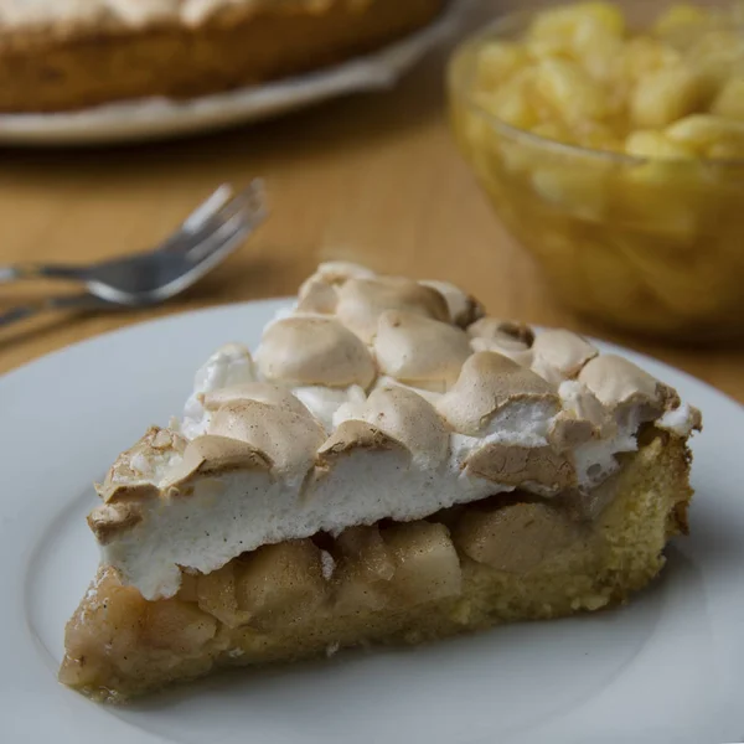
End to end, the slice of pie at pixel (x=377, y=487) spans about 12.5 centimetres.
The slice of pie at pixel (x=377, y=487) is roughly 7.4 centimetres across.
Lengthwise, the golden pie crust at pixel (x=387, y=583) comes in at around 12.2 centimetres.
